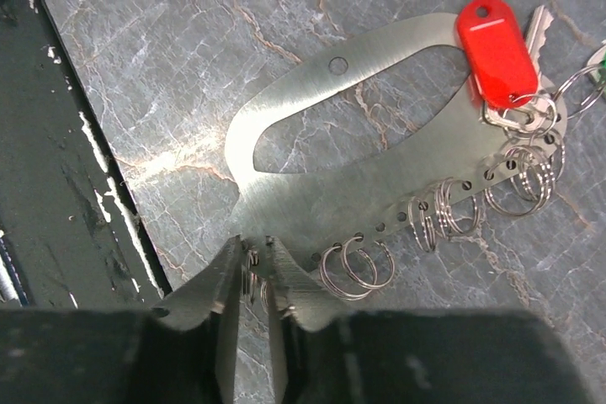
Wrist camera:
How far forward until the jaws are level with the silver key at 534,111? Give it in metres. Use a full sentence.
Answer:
Counting only the direction the gripper points, the silver key at 534,111 is ahead of the jaw tips by 0.042 metres.
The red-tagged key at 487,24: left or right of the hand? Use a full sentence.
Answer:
To grasp the red-tagged key at 487,24, the jaws have to slide right.
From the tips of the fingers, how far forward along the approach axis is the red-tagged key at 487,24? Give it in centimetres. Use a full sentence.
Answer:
Counting only the direction the gripper points, the red-tagged key at 487,24 is ahead of the jaw tips by 7.0 centimetres.
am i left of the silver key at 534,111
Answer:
yes
